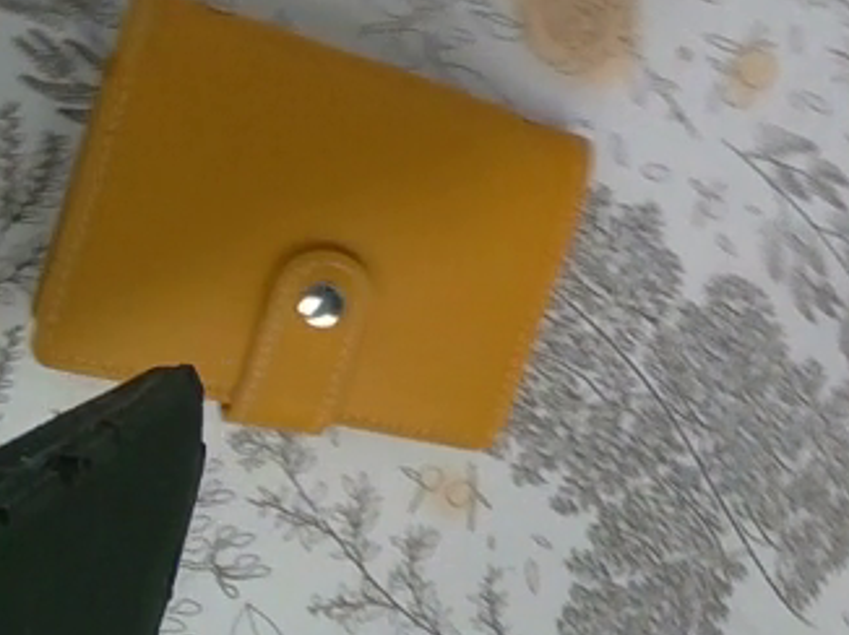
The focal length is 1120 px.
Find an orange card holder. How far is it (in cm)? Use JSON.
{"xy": [324, 212], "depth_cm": 23.1}
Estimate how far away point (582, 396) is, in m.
0.284
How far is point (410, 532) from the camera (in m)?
0.273
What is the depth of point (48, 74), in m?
0.220
